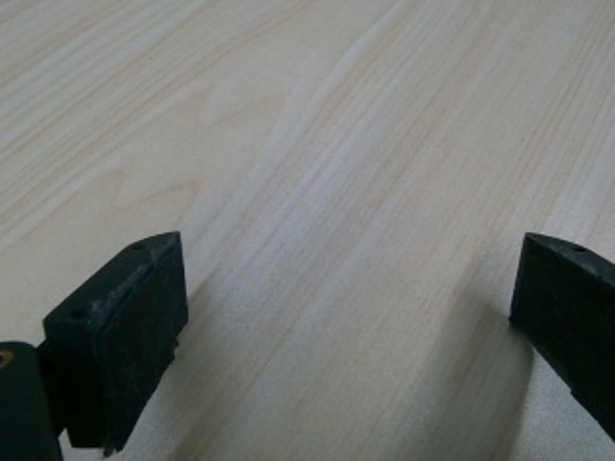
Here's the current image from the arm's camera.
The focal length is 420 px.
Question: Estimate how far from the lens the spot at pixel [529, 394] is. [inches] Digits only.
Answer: 3.7

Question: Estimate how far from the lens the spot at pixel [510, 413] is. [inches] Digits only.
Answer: 3.7

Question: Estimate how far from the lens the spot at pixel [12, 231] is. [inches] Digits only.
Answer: 4.5

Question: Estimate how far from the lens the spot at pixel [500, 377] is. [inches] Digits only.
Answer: 3.8

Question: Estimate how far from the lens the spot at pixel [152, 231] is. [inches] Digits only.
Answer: 4.5

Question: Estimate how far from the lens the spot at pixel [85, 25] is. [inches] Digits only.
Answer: 6.1

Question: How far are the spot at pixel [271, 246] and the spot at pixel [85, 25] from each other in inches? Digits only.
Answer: 4.6

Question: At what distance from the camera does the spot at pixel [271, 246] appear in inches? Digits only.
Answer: 4.4

